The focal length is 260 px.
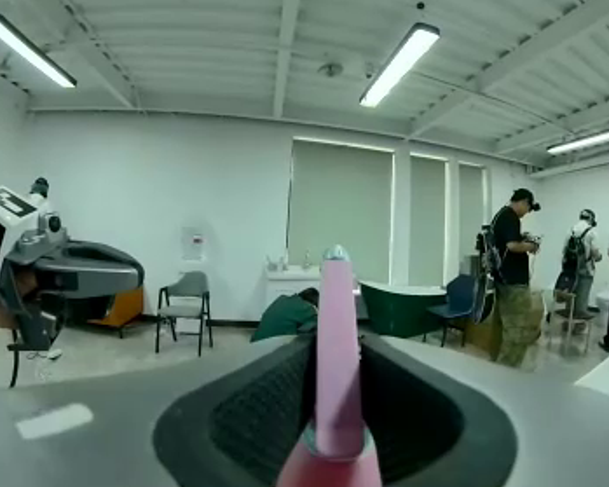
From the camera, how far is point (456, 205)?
3894mm

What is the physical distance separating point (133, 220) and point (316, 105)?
9.426 ft

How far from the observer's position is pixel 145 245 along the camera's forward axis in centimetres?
329.7

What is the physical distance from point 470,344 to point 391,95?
321.4 centimetres

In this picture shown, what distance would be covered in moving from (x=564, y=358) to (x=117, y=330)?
5.081m

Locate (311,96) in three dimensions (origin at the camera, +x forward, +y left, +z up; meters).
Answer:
(2.984, -0.056, 1.820)

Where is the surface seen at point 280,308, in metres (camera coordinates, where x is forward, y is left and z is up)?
(2.452, 0.228, -0.596)

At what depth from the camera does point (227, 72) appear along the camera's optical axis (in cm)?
249.9

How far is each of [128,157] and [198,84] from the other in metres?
1.405

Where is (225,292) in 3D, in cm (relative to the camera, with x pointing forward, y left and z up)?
(348.5, 103.3, -65.1)

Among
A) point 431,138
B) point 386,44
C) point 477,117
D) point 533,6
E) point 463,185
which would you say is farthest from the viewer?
point 463,185

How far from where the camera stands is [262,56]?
2.208 metres

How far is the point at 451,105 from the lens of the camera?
2487 mm

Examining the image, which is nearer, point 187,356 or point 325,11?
point 325,11

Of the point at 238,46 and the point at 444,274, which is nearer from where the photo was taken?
the point at 238,46

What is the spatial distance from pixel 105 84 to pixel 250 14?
1.926 m

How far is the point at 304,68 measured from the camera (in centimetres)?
236.7

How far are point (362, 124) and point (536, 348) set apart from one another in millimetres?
3682

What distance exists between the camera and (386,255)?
390.3 cm

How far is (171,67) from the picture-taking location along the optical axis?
2.365 metres

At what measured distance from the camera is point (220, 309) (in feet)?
11.421

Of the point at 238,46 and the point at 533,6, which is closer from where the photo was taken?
the point at 533,6

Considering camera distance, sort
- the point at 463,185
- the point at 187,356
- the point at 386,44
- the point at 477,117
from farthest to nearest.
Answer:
the point at 463,185 → the point at 477,117 → the point at 187,356 → the point at 386,44
